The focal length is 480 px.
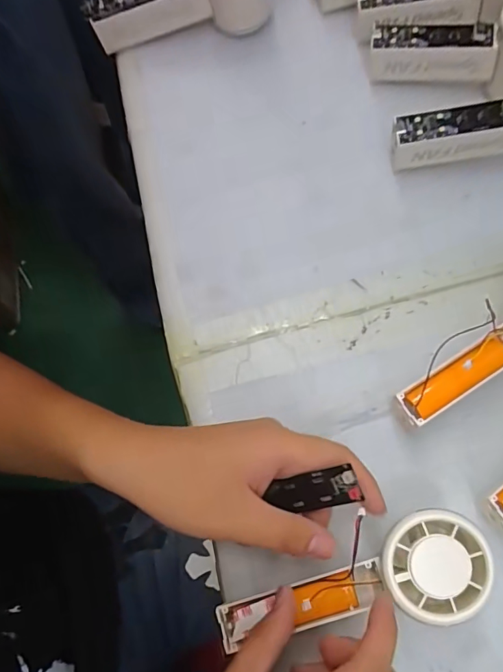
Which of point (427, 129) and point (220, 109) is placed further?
point (220, 109)

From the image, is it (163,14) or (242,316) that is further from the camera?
(163,14)

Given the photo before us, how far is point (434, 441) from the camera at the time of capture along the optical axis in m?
0.311

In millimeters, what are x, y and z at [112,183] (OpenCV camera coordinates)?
(-199, -212, 777)

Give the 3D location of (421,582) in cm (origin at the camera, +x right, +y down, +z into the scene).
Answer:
(8.7, 12.6, 21.9)

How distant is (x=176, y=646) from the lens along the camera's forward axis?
1.316 feet

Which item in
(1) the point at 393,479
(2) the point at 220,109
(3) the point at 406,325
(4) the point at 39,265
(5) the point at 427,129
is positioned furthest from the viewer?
(4) the point at 39,265

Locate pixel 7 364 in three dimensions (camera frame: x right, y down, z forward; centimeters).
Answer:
(-16.6, 2.4, 34.4)

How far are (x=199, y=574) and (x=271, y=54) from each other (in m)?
0.481

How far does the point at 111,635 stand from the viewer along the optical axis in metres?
0.399

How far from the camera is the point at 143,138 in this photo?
44.0 centimetres

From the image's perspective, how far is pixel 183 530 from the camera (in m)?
0.235

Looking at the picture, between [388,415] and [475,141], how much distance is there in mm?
221

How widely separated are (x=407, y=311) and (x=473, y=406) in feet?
0.271

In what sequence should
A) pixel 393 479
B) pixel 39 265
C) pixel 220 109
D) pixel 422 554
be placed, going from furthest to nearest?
pixel 39 265, pixel 220 109, pixel 393 479, pixel 422 554

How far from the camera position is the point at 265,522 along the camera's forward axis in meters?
0.229

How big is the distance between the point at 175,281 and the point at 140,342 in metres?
0.821

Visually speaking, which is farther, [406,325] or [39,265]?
[39,265]

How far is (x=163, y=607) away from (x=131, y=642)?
0.039 meters

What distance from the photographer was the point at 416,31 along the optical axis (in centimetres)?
42.7

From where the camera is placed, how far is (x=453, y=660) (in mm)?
246

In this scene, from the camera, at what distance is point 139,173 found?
1.389ft

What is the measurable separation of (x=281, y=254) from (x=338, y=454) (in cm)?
18.3
